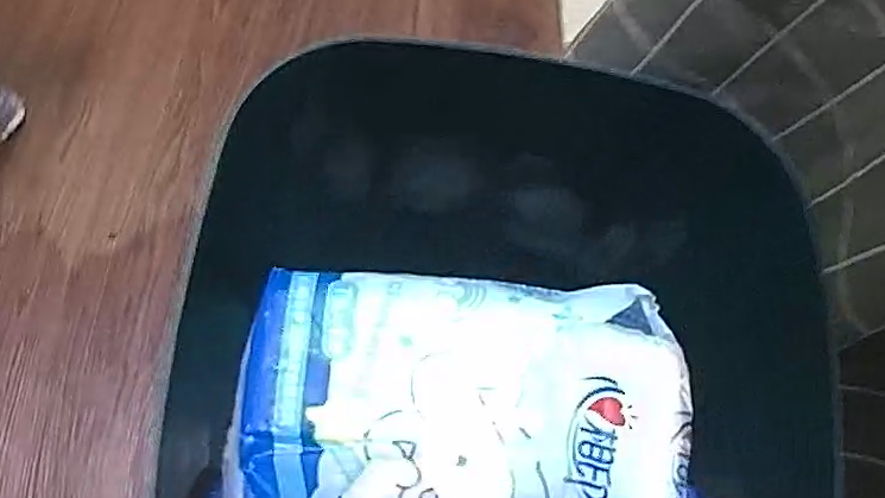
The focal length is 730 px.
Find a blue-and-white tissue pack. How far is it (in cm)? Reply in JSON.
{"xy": [442, 453], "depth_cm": 10.5}
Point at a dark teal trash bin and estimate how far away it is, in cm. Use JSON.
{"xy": [370, 152], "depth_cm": 32.1}
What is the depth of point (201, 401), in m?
0.23
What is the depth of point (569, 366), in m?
0.11
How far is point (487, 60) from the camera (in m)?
0.27
